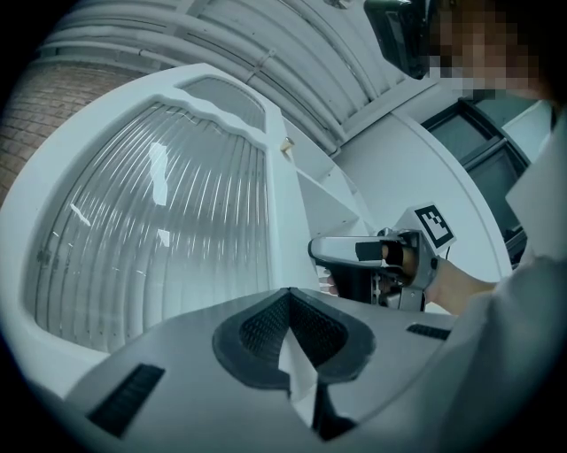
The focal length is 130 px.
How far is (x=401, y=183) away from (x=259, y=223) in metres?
1.224

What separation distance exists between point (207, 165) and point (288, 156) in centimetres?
13.0

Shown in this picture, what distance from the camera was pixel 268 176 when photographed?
0.162 metres

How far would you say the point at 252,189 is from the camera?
155mm

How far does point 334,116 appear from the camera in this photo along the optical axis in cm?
119.8

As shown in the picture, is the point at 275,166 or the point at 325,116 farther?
the point at 325,116

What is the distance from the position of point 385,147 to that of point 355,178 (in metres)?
0.426

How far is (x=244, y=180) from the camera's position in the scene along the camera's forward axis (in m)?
0.155

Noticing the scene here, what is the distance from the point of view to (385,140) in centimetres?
97.8

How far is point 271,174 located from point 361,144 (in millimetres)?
1523

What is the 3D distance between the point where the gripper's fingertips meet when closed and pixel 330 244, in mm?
59

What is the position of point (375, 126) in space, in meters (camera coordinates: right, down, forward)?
(0.963, -1.056, 1.078)

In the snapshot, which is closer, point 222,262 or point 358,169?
point 222,262

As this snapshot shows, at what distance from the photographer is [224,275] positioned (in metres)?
0.119

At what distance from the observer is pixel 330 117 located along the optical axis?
0.881 m

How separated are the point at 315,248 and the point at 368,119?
1.656 meters

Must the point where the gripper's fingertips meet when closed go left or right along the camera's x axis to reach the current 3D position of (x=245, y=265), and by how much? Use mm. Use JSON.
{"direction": "left", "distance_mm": 48}

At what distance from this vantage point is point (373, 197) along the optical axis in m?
1.007

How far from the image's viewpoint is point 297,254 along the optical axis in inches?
5.51

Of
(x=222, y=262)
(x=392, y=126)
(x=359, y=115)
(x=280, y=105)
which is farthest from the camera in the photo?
(x=359, y=115)

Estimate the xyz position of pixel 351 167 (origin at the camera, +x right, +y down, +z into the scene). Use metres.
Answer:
(0.676, -0.582, 1.230)

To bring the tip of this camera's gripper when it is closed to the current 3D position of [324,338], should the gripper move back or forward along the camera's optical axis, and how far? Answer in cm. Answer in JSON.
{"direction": "back", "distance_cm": 4.5}

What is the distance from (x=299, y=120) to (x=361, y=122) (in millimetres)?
758

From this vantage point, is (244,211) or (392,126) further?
(392,126)

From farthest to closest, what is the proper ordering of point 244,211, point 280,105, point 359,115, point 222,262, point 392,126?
point 359,115 → point 392,126 → point 280,105 → point 244,211 → point 222,262

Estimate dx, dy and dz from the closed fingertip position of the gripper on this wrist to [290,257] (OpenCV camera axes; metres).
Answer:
(-0.003, -0.019, 0.025)

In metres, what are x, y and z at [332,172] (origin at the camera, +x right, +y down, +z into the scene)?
(0.239, -0.260, 0.629)
